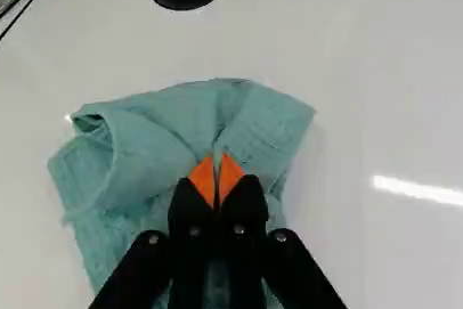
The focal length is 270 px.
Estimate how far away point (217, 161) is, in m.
0.167
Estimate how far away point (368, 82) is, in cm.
25.3
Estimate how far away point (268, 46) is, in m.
0.280
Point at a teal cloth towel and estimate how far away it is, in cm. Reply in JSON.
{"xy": [137, 143], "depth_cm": 17.3}
